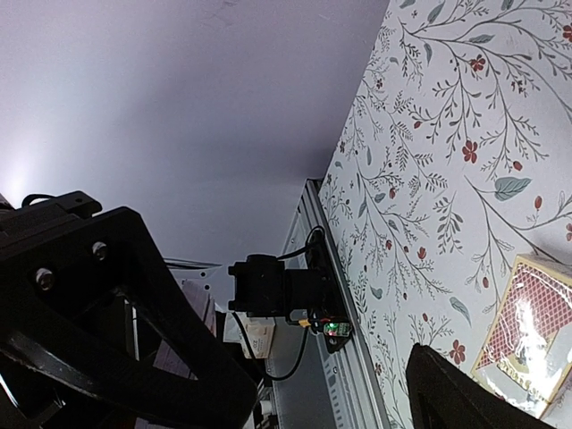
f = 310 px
The distance from the camera to pixel (x=455, y=131) comes out to 9 inches.
Measured in 3D, the distance from pixel (x=273, y=222) to pixel (x=484, y=317) is 21 inches.
As far as I can tell, pixel (x=484, y=317) is 7 inches from the camera.
In camera coordinates, pixel (x=273, y=222) has a depth of 27 inches.
In this image, the depth of pixel (x=141, y=234) is roughly 4 inches.
